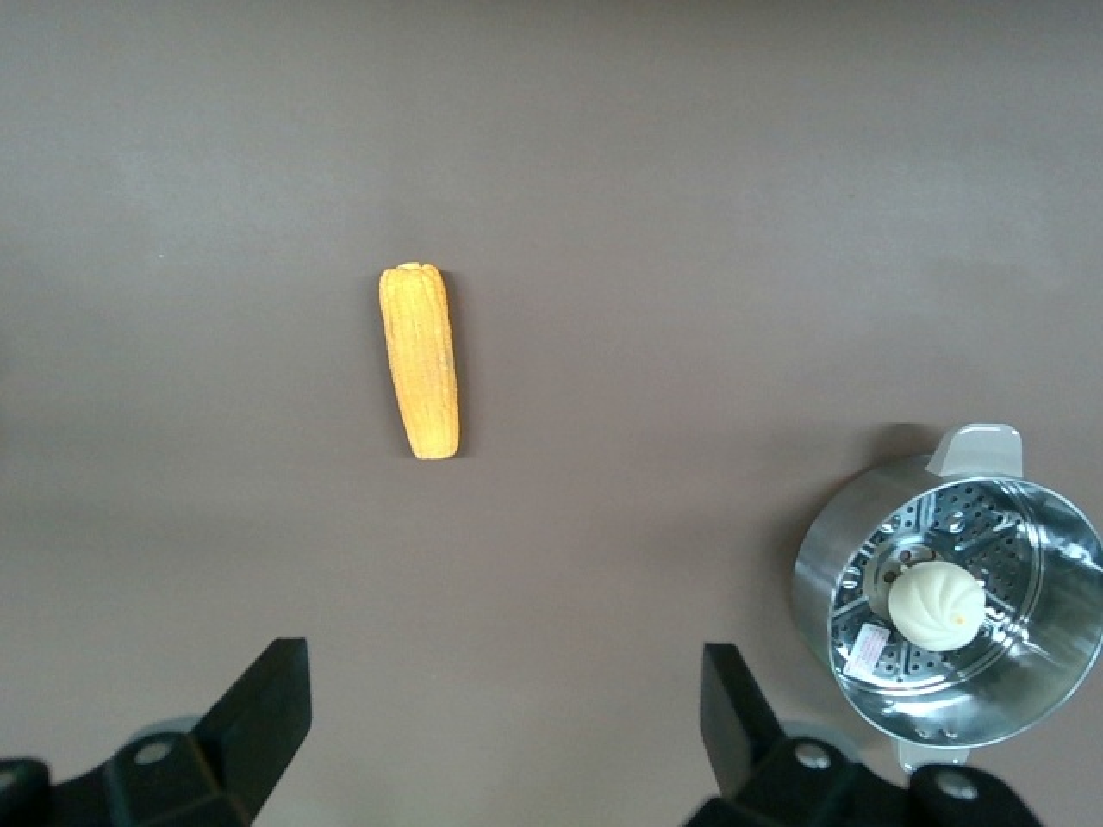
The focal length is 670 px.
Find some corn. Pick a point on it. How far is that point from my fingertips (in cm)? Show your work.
Where the fingertips would meet: at (511, 658), depth ≈ 16.4 cm
Corn: at (411, 288), depth ≈ 50.2 cm
Ahead = object depth − fingertip depth = 50.2 − 16.4 = 33.8 cm
Right of the fingertips ≈ -9.8 cm
Down from the fingertips ≈ -15.6 cm
Straight-line distance = √(ahead² + right² + down²) = √(33.8² + (-9.8)² + (-15.6)²) = 38.5 cm
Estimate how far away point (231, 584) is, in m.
0.585
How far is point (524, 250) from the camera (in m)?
0.543
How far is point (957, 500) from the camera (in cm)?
59.7
